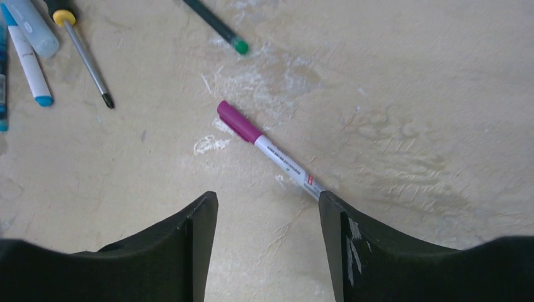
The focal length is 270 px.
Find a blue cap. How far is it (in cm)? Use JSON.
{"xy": [45, 100], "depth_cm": 26.3}
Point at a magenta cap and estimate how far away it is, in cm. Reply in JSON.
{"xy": [232, 117], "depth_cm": 20.8}
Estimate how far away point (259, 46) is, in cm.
21.6
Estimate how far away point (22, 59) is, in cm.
26.7
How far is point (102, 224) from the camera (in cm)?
24.8
